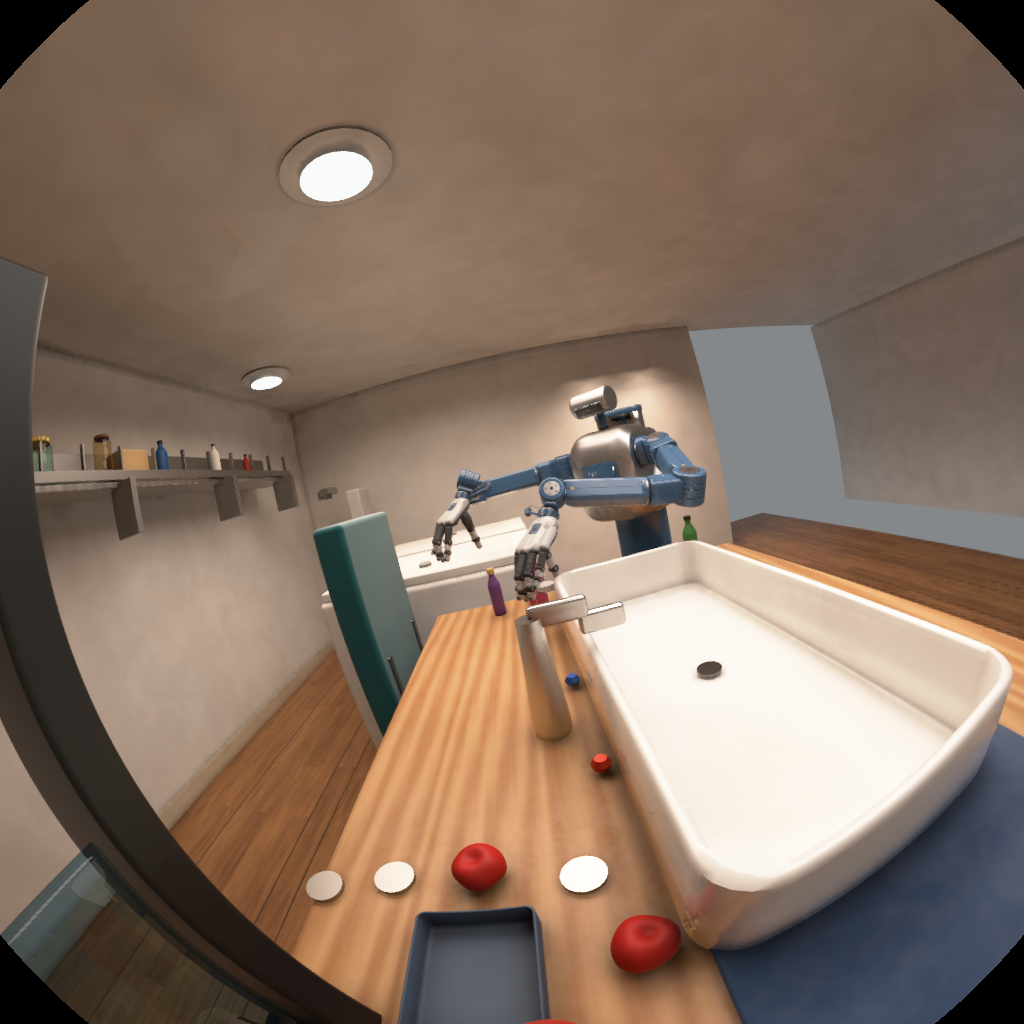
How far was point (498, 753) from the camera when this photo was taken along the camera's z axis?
61.4 cm

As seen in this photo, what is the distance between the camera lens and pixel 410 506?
422.0cm

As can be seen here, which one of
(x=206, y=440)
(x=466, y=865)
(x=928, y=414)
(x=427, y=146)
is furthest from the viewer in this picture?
(x=928, y=414)

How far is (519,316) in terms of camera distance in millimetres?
3143

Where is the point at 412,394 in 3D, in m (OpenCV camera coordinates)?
(-1.077, -1.272, 4.117)

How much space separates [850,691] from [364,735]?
8.401 ft

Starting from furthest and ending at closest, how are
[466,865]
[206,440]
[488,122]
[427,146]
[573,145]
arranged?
[206,440]
[573,145]
[427,146]
[488,122]
[466,865]

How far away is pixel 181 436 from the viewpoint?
2.22 m

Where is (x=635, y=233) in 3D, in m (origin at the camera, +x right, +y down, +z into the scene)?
(0.766, -1.727, 1.984)

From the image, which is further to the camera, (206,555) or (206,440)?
(206,440)

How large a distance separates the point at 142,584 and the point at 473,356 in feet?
11.86

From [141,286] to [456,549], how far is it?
7.666 ft

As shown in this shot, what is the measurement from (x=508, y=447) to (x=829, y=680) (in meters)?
3.88

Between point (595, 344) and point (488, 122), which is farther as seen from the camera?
point (595, 344)

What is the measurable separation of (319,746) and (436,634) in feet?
5.45

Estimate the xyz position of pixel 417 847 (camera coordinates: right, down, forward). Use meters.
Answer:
(-0.131, 0.467, 0.409)

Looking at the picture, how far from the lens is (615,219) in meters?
1.81

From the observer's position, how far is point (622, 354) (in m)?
4.13

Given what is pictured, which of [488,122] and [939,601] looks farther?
[939,601]

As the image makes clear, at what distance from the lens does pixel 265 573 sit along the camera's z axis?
3.08 meters

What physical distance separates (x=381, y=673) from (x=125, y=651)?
67.16 inches

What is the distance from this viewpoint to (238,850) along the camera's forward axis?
109.0cm

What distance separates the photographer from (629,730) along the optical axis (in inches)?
15.41
